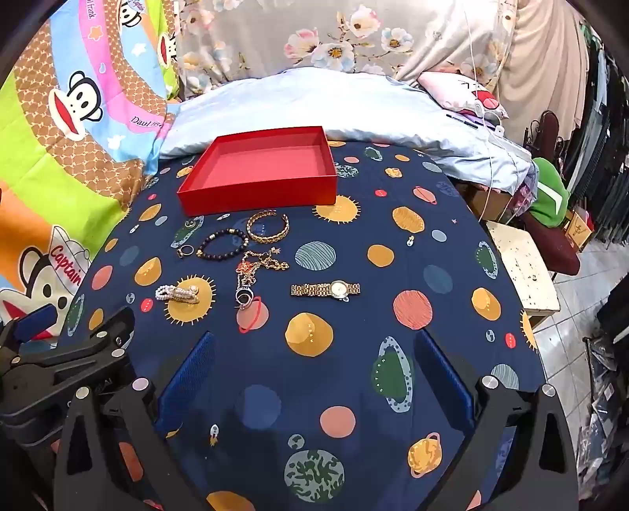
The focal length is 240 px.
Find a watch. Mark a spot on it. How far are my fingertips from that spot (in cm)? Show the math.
Where the fingertips would meet: at (317, 331), depth: about 12.9 cm
Watch: at (326, 290), depth: about 26.7 cm
Ahead = object depth - fingertip depth = 26.7 - 12.9 = 13.8 cm
Right of the fingertips: about 1.1 cm
Down from the fingertips: about -0.8 cm
Straight-line distance = sqrt(ahead^2 + right^2 + down^2) = sqrt(13.8^2 + 1.1^2 + (-0.8)^2) = 13.9 cm
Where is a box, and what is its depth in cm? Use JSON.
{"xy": [260, 197], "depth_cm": 34.0}
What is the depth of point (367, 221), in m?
0.339
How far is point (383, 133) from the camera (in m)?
0.520
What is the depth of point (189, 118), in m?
0.638
